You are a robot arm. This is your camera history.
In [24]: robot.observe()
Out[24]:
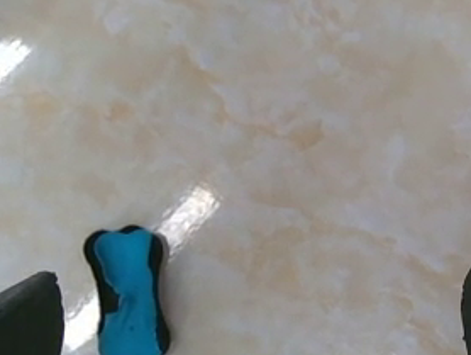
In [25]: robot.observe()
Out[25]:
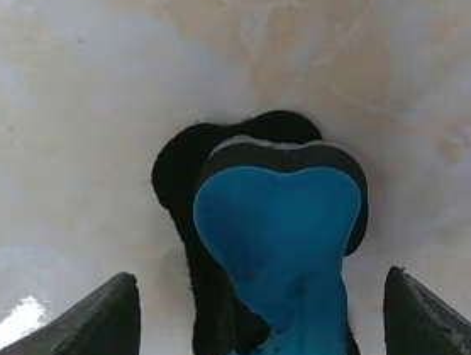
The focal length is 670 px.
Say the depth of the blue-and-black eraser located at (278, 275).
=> 13.5 cm or so.
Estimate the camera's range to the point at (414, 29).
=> It's roughly 13.6 cm from the lens.
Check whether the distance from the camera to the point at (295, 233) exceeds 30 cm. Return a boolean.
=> False
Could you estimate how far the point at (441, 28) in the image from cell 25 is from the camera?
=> Looks like 13.6 cm.
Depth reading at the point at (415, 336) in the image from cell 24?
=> It's roughly 37.5 cm from the lens.
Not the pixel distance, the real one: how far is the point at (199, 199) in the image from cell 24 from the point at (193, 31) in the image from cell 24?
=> Estimated: 10.1 cm.
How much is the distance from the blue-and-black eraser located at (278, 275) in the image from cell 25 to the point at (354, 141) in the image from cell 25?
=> I'd say 3.5 cm.
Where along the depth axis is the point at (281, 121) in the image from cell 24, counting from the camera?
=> Looks like 39.5 cm.
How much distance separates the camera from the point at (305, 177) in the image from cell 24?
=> 39.0 cm, roughly.
